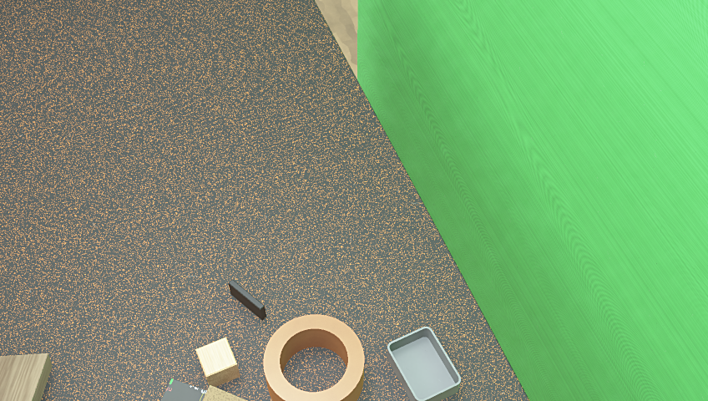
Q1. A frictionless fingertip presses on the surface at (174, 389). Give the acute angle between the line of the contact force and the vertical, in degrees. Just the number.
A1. 0

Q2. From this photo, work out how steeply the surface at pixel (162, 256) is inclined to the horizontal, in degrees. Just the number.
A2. 0

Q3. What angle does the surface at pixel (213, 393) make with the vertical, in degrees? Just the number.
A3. 77

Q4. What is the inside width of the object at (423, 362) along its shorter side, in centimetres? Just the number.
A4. 5.3

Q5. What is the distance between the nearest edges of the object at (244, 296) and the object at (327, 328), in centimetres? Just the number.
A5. 4.1

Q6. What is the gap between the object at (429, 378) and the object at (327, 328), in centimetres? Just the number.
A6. 3.1

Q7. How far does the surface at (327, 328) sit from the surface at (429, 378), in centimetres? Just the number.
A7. 13.2

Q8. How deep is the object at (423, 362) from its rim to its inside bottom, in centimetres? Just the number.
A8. 2.3

